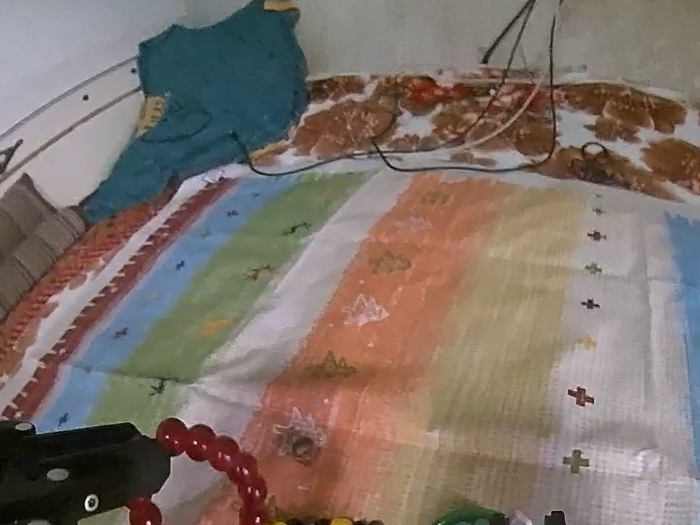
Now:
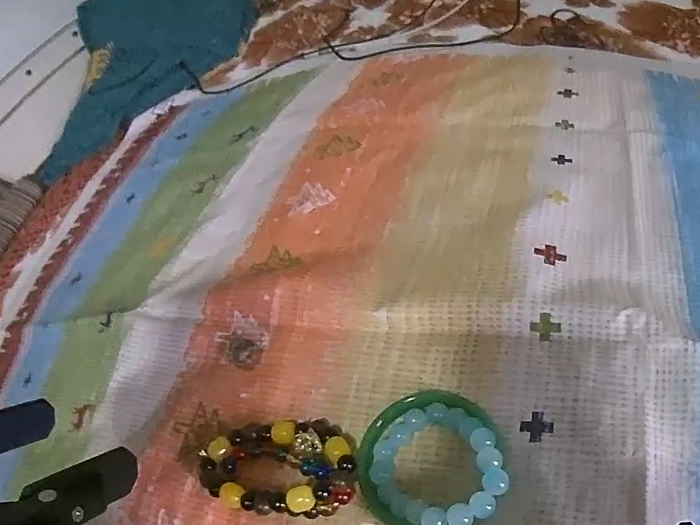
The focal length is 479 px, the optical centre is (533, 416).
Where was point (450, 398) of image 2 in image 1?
[493, 515]
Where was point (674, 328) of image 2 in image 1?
[682, 466]
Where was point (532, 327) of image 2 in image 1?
[565, 460]
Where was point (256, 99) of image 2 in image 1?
[307, 193]
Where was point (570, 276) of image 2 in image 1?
[596, 417]
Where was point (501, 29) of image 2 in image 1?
[537, 157]
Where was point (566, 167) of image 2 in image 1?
[594, 312]
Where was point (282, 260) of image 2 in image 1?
[337, 367]
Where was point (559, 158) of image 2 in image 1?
[589, 303]
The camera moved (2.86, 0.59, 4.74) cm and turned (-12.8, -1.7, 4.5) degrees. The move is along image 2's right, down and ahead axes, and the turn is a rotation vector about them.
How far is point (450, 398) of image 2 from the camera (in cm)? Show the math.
Match in image 1: (493, 515)
Lens distortion: small
With the camera's turn undone = (493, 515) rotated by (12.8, 1.7, -4.5) degrees = (512, 409)
Disparity in x = 512 - 450 = 62 px
Pixels from centre = 512 - 533 = -21 px
Depth = (focal length · move right - pixels from centre · move ahead) / disparity = (479 · 2.86 - (-21) · 4.74) / 62 = (1369.94 - (-99.54)) / 62 = 1469.48 / 62 = 23.7 cm
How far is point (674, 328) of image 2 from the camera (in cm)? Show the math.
Match in image 1: (682, 466)
Lens distortion: small
With the camera's turn undone = (682, 466) rotated by (12.8, 1.7, -4.5) degrees = (698, 346)
Disparity in x = 698 - 674 = 24 px
Pixels from centre = 698 - 533 = 165 px
Depth = (focal length · move right - pixels from centre · move ahead) / disparity = (479 · 2.86 - 165 · 4.74) / 24 = (1369.94 - 782.1) / 24 = 587.84 / 24 = 24.5 cm
